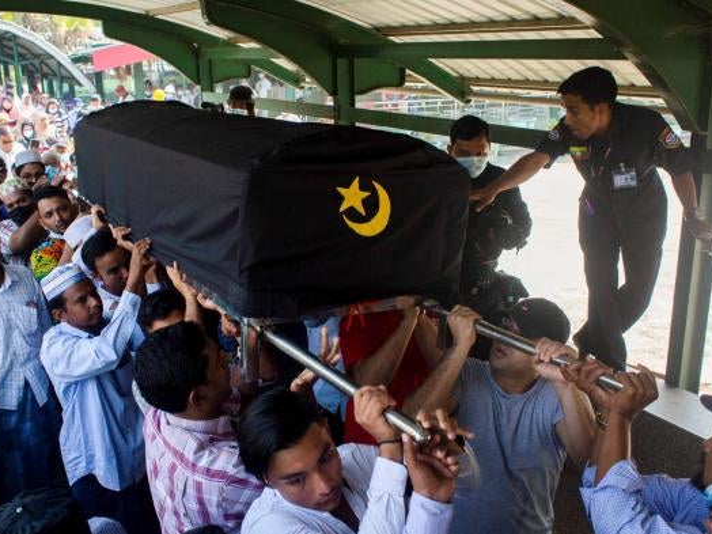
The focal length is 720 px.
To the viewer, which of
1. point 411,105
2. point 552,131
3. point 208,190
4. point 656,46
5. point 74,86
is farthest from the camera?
point 74,86

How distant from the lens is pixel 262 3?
5.24 meters

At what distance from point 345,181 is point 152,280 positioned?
1.24 metres

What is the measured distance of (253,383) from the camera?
7.43 feet

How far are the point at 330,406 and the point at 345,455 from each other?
0.82 metres

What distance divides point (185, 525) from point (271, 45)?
4.18m

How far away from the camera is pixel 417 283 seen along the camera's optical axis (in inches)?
82.2

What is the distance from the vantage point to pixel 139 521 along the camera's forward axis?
277cm

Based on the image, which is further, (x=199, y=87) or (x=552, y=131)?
(x=199, y=87)

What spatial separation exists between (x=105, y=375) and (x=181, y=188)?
86 cm

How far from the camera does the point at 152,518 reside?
2.85m

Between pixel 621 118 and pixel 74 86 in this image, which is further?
pixel 74 86

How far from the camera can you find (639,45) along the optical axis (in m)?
2.85

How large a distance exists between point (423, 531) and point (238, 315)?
0.73 meters

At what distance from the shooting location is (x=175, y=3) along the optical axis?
6079 mm

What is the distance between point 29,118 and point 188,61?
1114 cm

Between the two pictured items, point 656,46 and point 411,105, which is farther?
point 411,105

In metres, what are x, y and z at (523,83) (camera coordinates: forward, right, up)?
(5.40, 1.24, 1.36)

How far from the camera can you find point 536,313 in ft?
7.54

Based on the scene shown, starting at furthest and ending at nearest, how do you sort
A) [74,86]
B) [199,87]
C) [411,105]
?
[74,86]
[411,105]
[199,87]

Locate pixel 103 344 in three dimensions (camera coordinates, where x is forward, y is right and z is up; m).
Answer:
(2.50, -0.89, -0.27)

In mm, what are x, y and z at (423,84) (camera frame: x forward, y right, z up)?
(7004, 649, 1763)

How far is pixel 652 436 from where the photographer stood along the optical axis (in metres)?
2.96
